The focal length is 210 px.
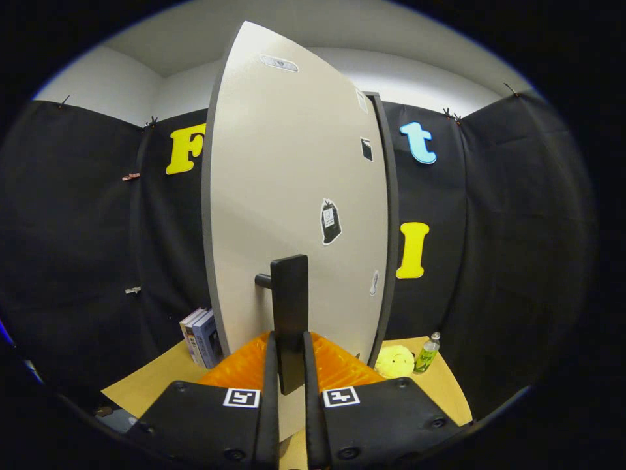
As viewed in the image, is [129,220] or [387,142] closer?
[387,142]

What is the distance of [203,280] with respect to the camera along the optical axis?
2.775 feet

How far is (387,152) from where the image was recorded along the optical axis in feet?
1.11

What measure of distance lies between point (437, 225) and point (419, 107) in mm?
695

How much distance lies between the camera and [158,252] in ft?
2.70

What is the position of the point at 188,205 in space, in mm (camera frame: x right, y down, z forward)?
(-546, -155, 827)

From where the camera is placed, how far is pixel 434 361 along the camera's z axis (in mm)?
532

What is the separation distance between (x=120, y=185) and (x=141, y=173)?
137mm

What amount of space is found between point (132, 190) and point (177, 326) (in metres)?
0.85

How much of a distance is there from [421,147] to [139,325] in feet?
5.60

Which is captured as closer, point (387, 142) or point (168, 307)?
point (387, 142)

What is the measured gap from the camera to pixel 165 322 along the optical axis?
823 millimetres

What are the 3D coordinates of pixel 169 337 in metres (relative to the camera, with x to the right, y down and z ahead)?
(-0.754, 0.631, 0.825)

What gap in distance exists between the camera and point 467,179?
2.634 ft

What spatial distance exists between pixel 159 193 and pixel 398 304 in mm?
1289

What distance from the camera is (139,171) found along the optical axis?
2.597ft

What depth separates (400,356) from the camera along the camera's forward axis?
0.53m

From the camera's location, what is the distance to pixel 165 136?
792 mm

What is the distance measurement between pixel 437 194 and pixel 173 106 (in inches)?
58.81

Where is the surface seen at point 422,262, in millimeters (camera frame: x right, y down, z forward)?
(502, 137, 873)

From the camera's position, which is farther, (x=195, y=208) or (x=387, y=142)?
(x=195, y=208)
